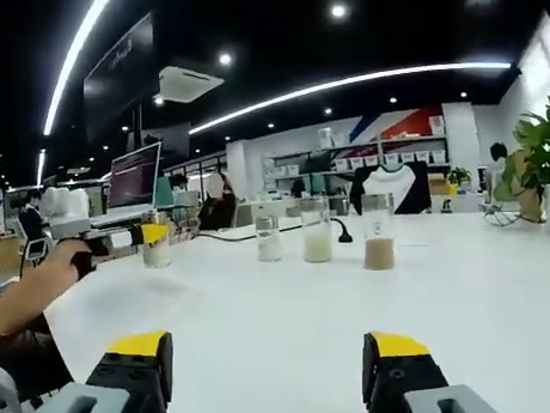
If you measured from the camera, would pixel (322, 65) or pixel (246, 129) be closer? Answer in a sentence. The nearer to the camera, of pixel (322, 65) and pixel (246, 129), is pixel (322, 65).
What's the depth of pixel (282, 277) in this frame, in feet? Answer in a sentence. Along the camera's viewing axis, pixel (282, 277) is 1.3 ft out.
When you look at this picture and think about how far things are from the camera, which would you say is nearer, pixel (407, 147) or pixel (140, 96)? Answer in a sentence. Depth-wise, of pixel (407, 147) and pixel (140, 96), the nearer is pixel (140, 96).
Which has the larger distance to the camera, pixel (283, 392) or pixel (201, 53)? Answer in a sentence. As for pixel (283, 392) and pixel (201, 53), the farther away is pixel (201, 53).
